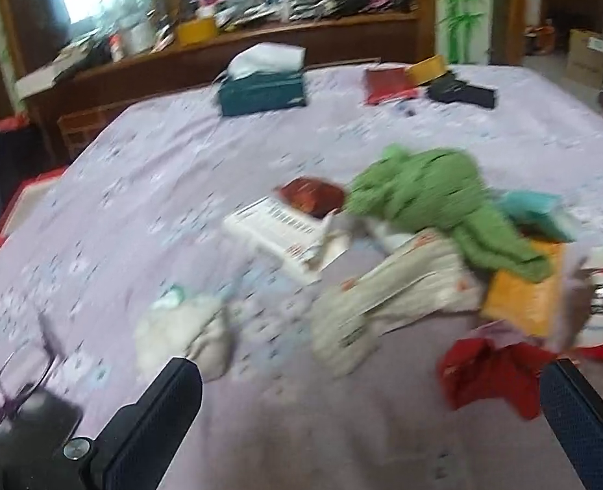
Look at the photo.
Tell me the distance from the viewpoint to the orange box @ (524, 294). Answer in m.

0.238 m or so.

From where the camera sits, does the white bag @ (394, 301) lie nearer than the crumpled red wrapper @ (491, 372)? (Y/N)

N.

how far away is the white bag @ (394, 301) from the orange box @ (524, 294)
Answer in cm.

That's roughly 9.0 cm.

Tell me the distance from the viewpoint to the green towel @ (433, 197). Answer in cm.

About 26.1 cm.

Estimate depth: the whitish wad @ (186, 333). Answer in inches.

9.2 in, roughly.

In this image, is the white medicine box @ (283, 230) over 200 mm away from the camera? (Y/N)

Y.

